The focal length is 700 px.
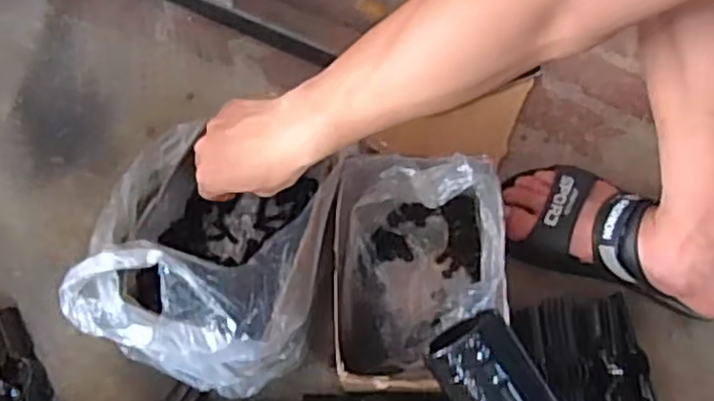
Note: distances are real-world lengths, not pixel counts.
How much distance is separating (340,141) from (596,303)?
0.29m

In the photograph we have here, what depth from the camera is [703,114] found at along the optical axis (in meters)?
0.52

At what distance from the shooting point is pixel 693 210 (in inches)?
22.88

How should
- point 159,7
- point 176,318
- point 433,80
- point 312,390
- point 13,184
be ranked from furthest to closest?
point 159,7, point 13,184, point 312,390, point 176,318, point 433,80

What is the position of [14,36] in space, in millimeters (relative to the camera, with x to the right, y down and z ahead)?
(-392, -187, 800)

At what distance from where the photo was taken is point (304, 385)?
65.7 centimetres

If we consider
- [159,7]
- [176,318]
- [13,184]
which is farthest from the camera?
[159,7]

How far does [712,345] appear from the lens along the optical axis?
675mm

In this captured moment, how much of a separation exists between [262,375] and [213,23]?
0.43 metres

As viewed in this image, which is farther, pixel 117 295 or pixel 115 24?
pixel 115 24

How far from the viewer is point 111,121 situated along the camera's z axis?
2.503 ft

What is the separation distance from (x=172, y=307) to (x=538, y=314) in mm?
327

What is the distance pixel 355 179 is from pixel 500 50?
0.28 meters

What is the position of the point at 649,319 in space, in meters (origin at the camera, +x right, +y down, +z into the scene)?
(0.288, 0.117, 0.687)

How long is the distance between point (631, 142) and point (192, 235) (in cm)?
47.9

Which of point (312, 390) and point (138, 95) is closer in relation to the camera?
point (312, 390)

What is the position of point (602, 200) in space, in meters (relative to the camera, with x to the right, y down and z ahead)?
(0.234, 0.000, 0.664)

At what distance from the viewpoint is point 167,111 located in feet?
2.51

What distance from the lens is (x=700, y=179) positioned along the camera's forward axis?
1.871ft

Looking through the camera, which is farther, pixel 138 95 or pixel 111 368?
pixel 138 95

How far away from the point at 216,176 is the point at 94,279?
13.0cm

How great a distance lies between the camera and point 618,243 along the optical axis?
62.5 centimetres

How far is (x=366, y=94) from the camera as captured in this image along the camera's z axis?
18.86 inches
